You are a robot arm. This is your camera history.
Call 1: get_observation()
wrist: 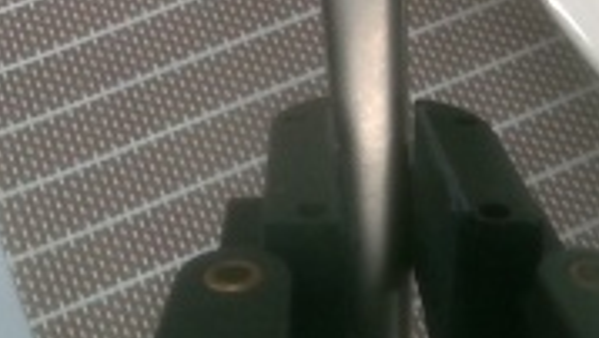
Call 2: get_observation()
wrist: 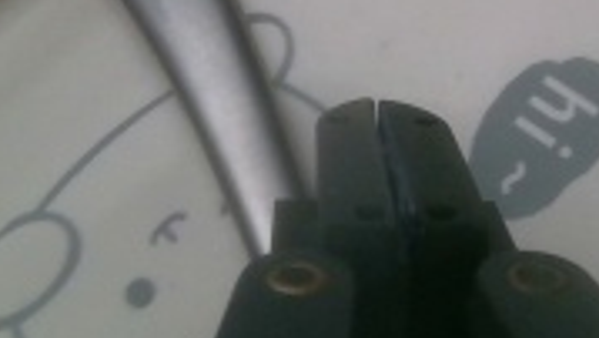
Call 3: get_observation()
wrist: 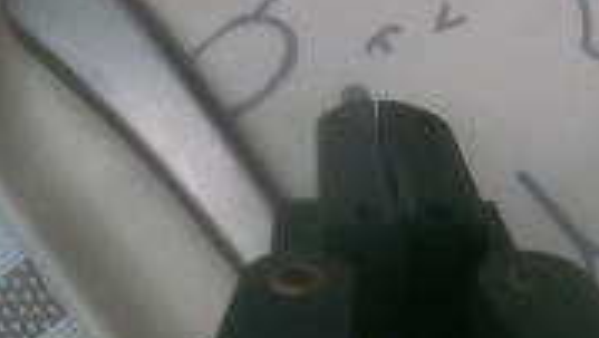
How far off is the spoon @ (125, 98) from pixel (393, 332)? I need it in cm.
about 6.2 cm

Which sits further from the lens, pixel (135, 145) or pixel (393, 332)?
pixel (135, 145)

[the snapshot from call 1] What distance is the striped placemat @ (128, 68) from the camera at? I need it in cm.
about 14.9 cm

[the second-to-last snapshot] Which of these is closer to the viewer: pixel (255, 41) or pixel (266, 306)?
pixel (266, 306)

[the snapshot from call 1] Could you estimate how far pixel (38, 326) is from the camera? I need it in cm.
about 14.1 cm

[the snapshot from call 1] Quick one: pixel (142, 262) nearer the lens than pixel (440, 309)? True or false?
false

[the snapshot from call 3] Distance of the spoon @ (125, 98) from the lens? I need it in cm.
about 11.6 cm

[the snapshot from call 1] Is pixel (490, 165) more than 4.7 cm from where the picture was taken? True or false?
true

